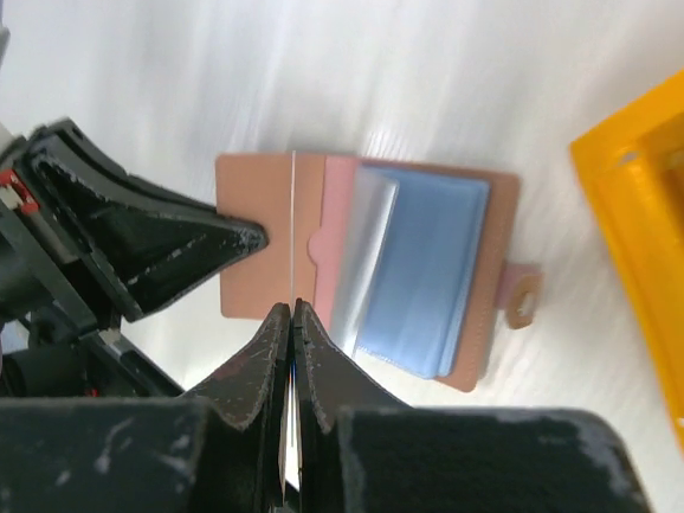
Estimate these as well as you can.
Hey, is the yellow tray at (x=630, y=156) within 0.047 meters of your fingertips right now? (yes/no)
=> No
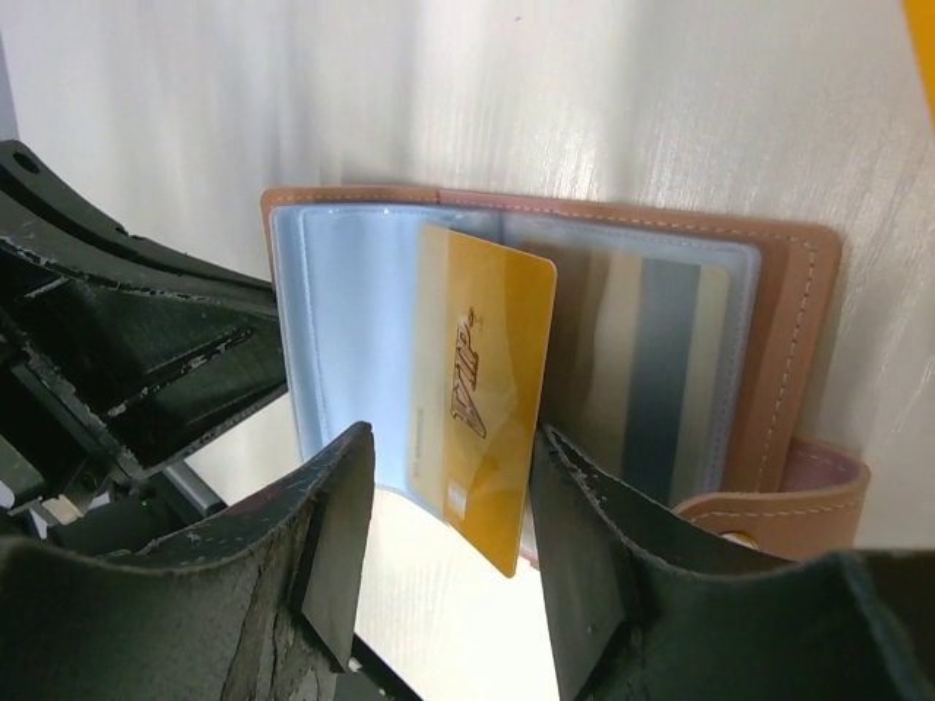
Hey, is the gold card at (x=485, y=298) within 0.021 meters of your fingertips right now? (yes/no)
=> No
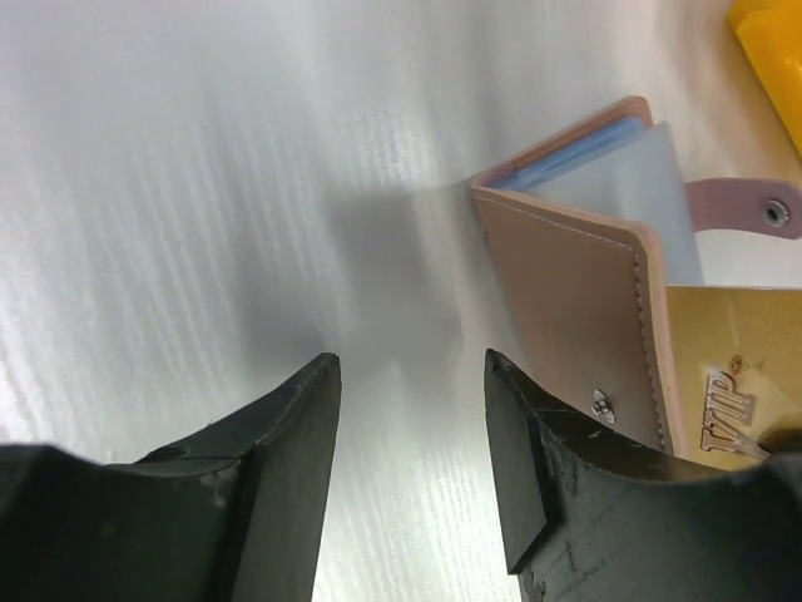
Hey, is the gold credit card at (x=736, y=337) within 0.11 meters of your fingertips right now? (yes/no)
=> Yes
